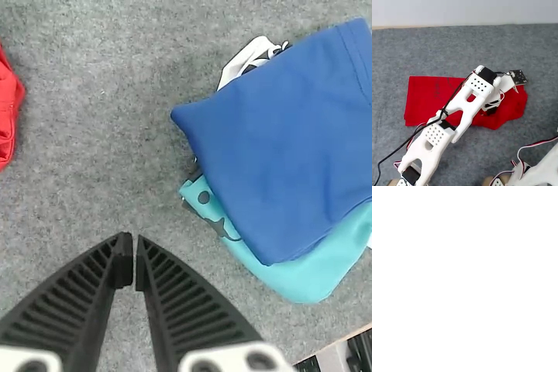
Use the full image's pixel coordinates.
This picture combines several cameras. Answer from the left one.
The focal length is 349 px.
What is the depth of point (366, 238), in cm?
28.1
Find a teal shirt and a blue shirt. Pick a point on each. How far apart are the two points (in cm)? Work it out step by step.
Teal shirt: at (304, 274), depth ≈ 26.4 cm
Blue shirt: at (288, 139), depth ≈ 26.8 cm
Difference in the image plane ≈ 10.3 cm
Depth difference = 26.8 - 26.4 = 0.4 cm
Total distance = √(difference in the image plane² + depth difference²) = √(10.3² + 0.4²) = 10.3 cm
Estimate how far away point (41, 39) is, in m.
0.288
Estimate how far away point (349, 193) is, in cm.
25.8
